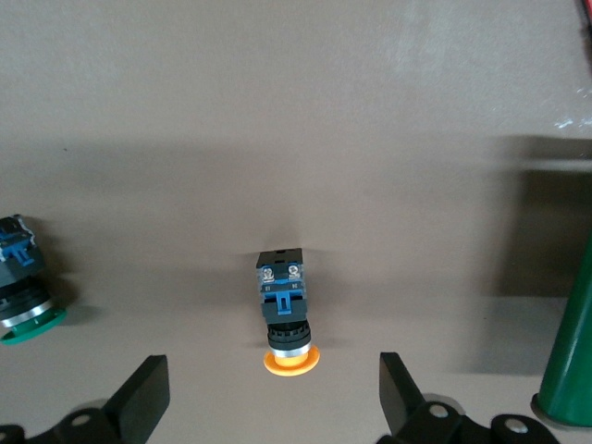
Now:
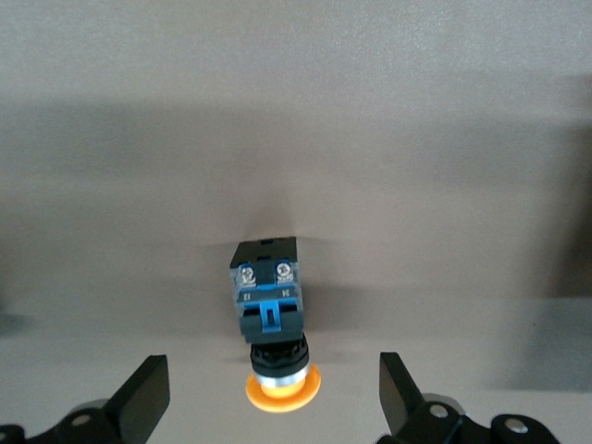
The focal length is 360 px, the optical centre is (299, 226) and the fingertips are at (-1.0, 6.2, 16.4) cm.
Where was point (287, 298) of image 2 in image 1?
[296, 290]
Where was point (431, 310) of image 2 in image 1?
[405, 305]
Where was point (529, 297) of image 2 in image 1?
[480, 296]
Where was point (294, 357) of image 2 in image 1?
[300, 335]
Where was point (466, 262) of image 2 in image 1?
[429, 267]
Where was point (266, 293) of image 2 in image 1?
[281, 286]
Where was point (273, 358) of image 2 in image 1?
[284, 335]
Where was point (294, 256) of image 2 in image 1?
[301, 260]
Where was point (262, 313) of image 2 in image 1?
[277, 300]
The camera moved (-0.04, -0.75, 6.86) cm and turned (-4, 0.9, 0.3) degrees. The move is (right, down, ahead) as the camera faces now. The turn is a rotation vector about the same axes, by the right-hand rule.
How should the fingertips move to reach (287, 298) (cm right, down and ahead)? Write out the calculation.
Match in image 1: (296, 290)
Lens distortion: small
Without the rotation = (296, 290) rotated by (4, -0.9, -0.3) degrees = (291, 264)
Parallax in y = 264 - 298 = -34 px
Pixels from centre = 264 - 226 = 38 px
Depth = (focal length × move down - pixels from centre × move ahead) / parallax = (360 × (-0.75) - 38 × 6.86) / (-34) = (-270 - 260.68) / (-34) = -530.68 / (-34) = 15.6 cm
Right of the camera = (x - centre x) × depth / focal length = (287 - 299) × 15.6 / 360 = -0.5 cm
Down from the camera = (y - centre y) × depth / focal length = (298 - 226) × 15.6 / 360 = 3.1 cm
From the fingertips = (right, down, depth) - fingertips = (-0.5, 3.1, 15.6) - (-1.0, 6.2, 16.4) = (0.5, -3.1, -0.8) cm
Would closing now pinch that exact spot? no
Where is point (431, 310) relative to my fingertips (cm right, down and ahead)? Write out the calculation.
Match in image 1: (405, 305)
Lens distortion: small
Without the rotation = (405, 305) rotated by (4, -0.9, -0.3) degrees = (398, 278)
Parallax in x = 398 - 431 = -33 px
Pixels from centre = 398 - 299 = 99 px
Depth = (focal length × move right - pixels from centre × move ahead) / parallax = (360 × (-0.04) - 99 × 6.86) / (-33) = (-14.4 - 679.14) / (-33) = -693.54 / (-33) = 21.0 cm
Right of the camera = (x - centre x) × depth / focal length = (431 - 299) × 21.0 / 360 = 7.7 cm
Down from the camera = (y - centre y) × depth / focal length = (310 - 226) × 21.0 / 360 = 4.9 cm
From the fingertips = (right, down, depth) - fingertips = (7.7, 4.9, 21.0) - (-1.0, 6.2, 16.4) = (8.7, -1.3, 4.6) cm
Would closing now pinch that exact spot? no
